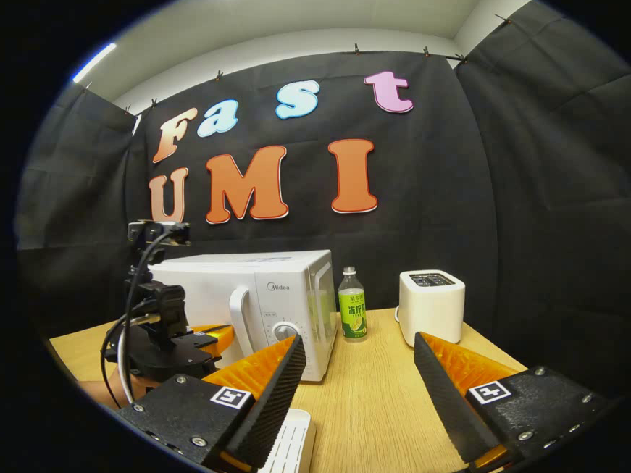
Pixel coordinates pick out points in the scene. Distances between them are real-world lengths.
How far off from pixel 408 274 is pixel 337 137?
23.57 inches

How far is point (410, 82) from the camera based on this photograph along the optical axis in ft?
2.42

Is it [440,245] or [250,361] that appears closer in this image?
[250,361]

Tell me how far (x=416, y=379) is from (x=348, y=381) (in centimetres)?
12.4

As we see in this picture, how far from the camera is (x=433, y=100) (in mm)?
719

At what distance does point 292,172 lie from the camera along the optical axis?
809 millimetres

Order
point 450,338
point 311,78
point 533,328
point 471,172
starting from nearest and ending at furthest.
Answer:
1. point 450,338
2. point 533,328
3. point 471,172
4. point 311,78

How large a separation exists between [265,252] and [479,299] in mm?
828

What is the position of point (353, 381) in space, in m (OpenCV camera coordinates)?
(0.055, 0.301, 0.341)

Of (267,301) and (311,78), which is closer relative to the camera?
(267,301)

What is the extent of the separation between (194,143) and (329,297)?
954 millimetres

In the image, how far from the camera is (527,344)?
44.7 centimetres

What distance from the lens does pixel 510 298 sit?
1.904 ft

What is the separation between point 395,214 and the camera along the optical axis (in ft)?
2.47

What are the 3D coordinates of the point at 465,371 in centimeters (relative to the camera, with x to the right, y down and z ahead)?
(7.2, 8.0, 8.0)

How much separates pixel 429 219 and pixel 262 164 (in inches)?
25.72

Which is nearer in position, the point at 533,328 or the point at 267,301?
the point at 267,301

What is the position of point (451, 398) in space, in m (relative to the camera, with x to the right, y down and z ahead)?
(0.055, 0.082, 0.063)

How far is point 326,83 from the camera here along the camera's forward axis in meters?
0.80

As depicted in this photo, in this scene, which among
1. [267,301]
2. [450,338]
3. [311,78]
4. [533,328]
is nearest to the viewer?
[267,301]

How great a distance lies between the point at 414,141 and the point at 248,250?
77.7cm

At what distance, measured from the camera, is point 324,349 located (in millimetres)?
378

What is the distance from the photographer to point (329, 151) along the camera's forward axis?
0.79 metres
